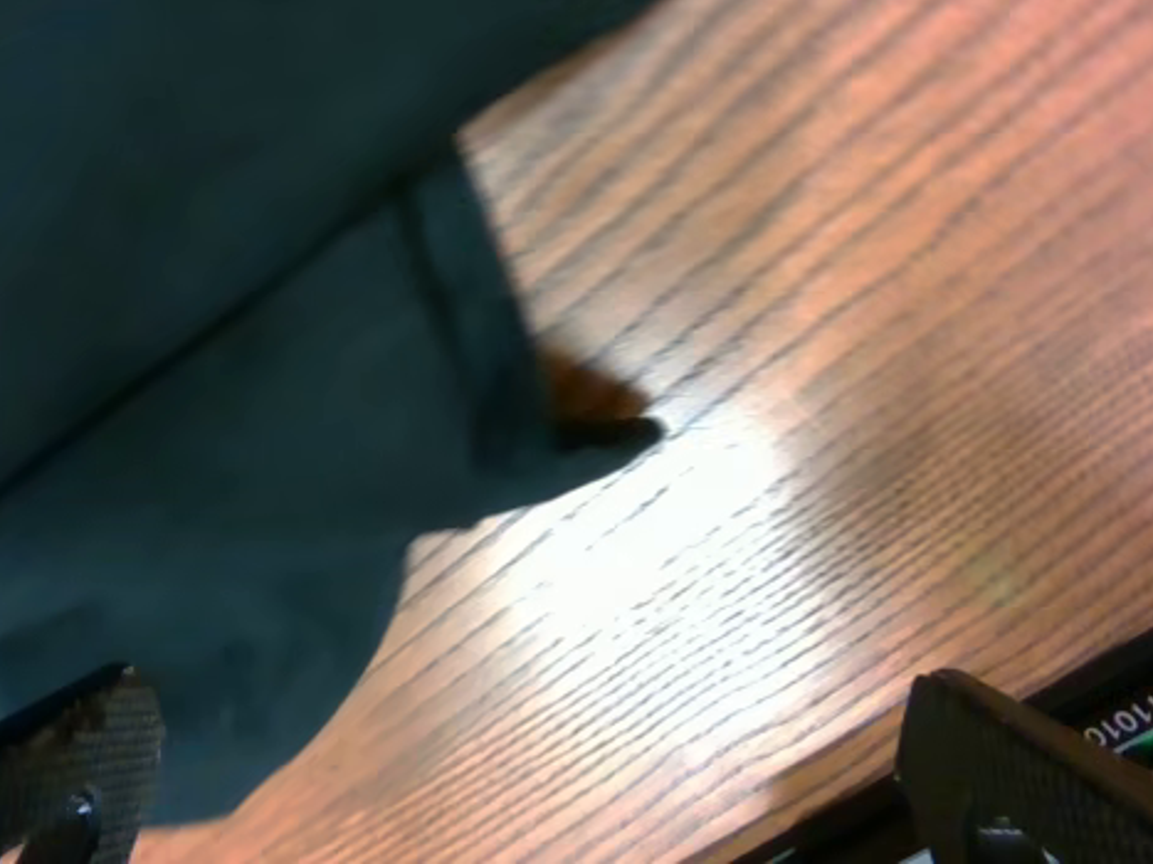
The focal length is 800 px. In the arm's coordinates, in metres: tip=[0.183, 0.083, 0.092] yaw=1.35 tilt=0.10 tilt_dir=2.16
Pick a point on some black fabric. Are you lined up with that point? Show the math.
Black fabric: at (144, 378)
Where the gripper would land: (502, 410)
Gap right in the image: about -0.083 m
Gap up in the image: about 0.008 m
Image right, in the arm's axes = (cos(yaw), sin(yaw)) = (cos(1.35), sin(1.35)) = (0.219, 0.976)
Image up, in the arm's axes = (-sin(yaw), cos(yaw)) = (-0.976, 0.219)
Move = gap right * image right + gap up * image up = -0.083 * (0.219, 0.976) + 0.008 * (-0.976, 0.219) = (-0.026, -0.079) m
New position = tip + move = (0.183, 0.083) + (-0.026, -0.079) = (0.157, 0.004) m
Length of the move = sqrt((-0.026)^2 + (-0.079)^2) = 0.083 m
Lined up (within 0.02 m)? 0.083 >= 0.02, so no
